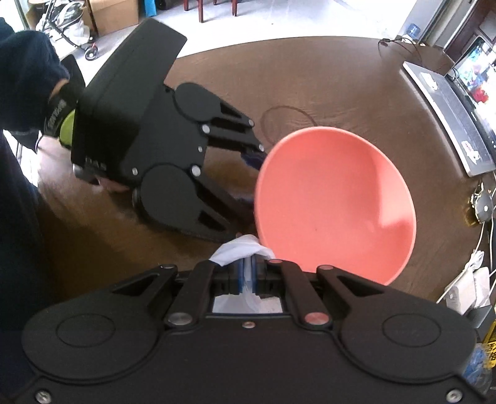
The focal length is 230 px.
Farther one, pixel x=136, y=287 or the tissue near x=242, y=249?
the tissue near x=242, y=249
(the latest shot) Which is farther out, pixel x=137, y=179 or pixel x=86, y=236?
pixel x=86, y=236
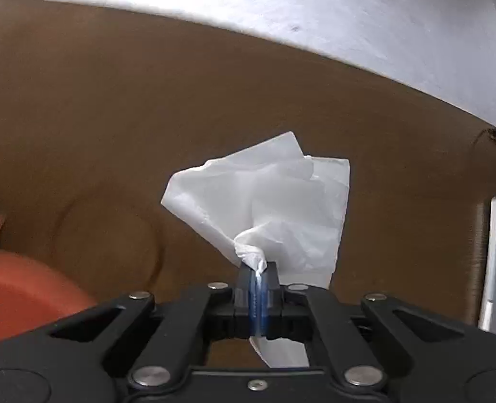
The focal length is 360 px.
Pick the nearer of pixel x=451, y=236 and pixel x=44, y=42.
pixel x=44, y=42
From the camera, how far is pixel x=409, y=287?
approximately 32.5 centimetres
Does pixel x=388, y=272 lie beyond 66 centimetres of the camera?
no
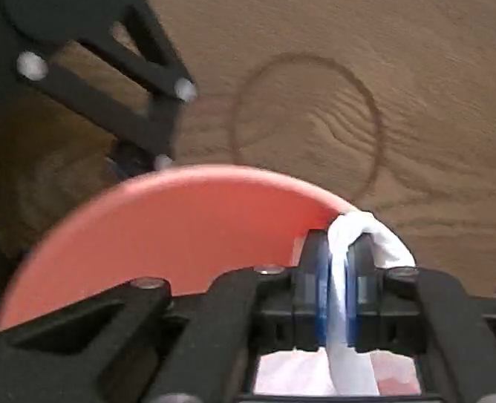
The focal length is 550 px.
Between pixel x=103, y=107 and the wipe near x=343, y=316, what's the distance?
approximately 10.0 centimetres
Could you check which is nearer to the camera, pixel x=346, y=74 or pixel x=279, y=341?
pixel x=279, y=341
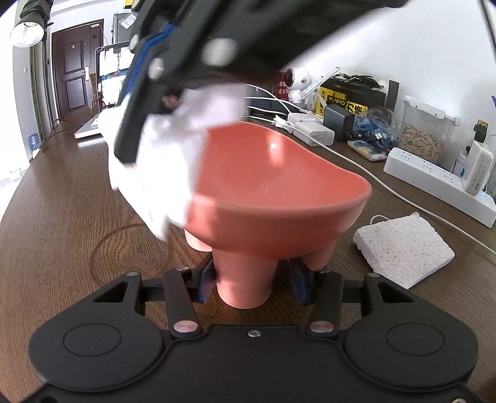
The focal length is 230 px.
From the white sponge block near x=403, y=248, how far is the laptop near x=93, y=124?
approximately 63.3 centimetres
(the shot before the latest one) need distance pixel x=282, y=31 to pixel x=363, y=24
approximately 4.5 centimetres
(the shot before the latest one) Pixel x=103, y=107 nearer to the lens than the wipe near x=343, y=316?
no
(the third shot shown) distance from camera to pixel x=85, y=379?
approximately 7.0 centimetres
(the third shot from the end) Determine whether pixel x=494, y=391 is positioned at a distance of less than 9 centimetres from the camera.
yes
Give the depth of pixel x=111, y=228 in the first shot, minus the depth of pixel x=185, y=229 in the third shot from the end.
-7.2 centimetres
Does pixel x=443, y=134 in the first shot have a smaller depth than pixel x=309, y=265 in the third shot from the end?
no
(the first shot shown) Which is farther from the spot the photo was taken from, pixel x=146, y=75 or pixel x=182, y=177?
pixel x=182, y=177
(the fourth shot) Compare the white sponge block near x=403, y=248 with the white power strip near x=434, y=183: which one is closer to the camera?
the white sponge block
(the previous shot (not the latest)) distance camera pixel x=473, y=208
approximately 27.8 centimetres
